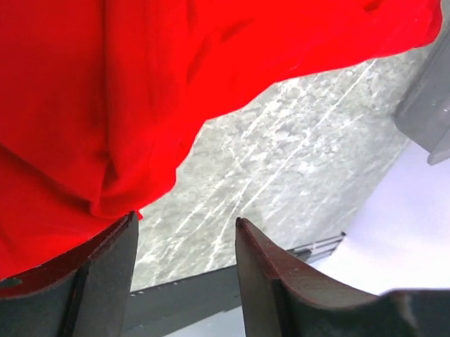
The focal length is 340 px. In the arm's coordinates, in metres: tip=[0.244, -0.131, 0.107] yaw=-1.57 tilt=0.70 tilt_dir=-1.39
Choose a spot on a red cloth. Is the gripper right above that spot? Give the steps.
Red cloth: at (75, 86)
Spot straight below the gripper: (106, 142)
Error right in the picture ≈ -0.007 m
Error up in the picture ≈ 0.035 m
Picture right, in the arm's axes = (cos(yaw), sin(yaw)) = (cos(-1.57), sin(-1.57)) = (0.001, -1.000)
Picture up, in the arm's axes = (-sin(yaw), cos(yaw)) = (1.000, 0.001)
Move = error right × picture right + error up × picture up = -0.007 × (0.001, -1.000) + 0.035 × (1.000, 0.001) = (0.035, 0.007) m
New position = tip + move = (0.244, -0.131) + (0.035, 0.007) = (0.279, -0.124) m
Length of the move = √(0.035² + 0.007²) = 0.036 m
Lined up (within 0.02 m)? 0.036 ≥ 0.02, so no
